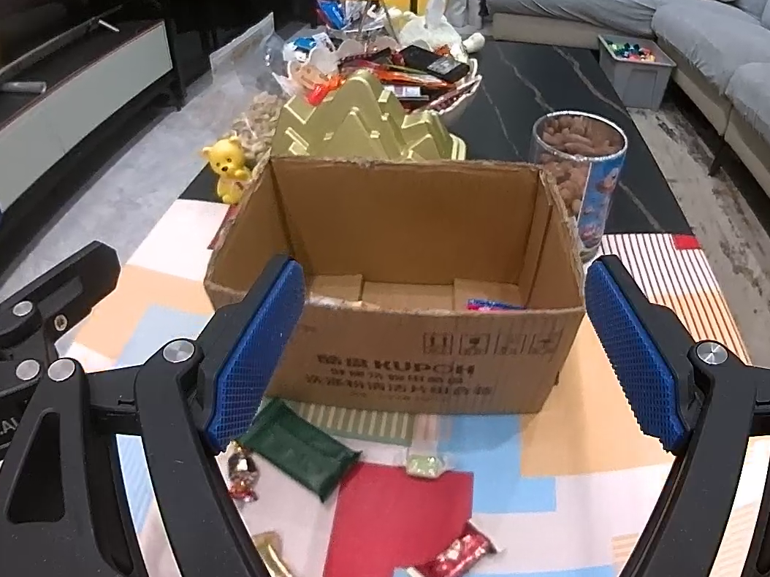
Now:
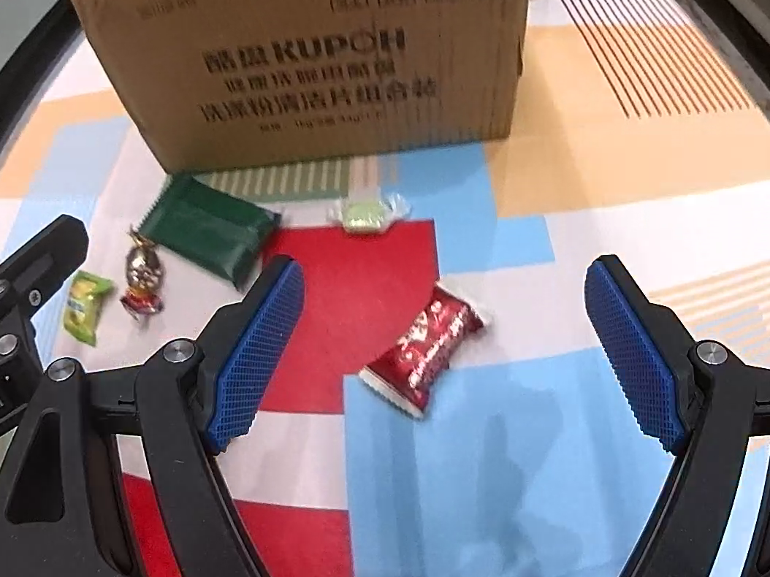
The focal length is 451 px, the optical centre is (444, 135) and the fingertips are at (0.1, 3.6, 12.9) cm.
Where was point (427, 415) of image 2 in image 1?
out of view
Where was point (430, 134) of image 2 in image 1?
[481, 409]
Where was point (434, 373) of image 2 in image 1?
[459, 576]
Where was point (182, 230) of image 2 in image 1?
[276, 448]
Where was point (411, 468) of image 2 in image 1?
out of view
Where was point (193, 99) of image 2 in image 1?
[301, 370]
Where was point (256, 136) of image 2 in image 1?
[346, 395]
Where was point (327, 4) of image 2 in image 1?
[421, 349]
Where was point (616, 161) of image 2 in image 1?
[617, 436]
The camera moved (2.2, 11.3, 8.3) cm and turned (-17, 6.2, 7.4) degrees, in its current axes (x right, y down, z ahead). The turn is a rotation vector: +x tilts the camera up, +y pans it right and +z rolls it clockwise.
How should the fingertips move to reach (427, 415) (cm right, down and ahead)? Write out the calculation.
Same point in image 1: out of view, so can't triangulate
Estimated depth ≈ 17.4 cm
Right of the camera ≈ -0.8 cm
Down from the camera ≈ 12.5 cm
From the fingertips = (right, down, depth) - fingertips = (-0.8, 12.5, 17.4) - (0.1, 3.6, 12.9) = (-0.9, 8.9, 4.5) cm
Between the fingers? no
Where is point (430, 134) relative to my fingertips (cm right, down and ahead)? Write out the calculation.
Same point in image 1: (481, 409)
Lens distortion: too large to triangulate
Estimated depth ≈ 27.2 cm
Right of the camera = (x - centre x) × depth / focal length = (430 - 444) × 27.2 / 451 = -0.8 cm
Down from the camera = (y - centre y) × depth / focal length = (134 - 135) × 27.2 / 451 = -0.1 cm
From the fingertips = (right, down, depth) - fingertips = (-0.8, -0.1, 27.2) - (0.1, 3.6, 12.9) = (-0.9, -3.7, 14.3) cm
Between the fingers? no
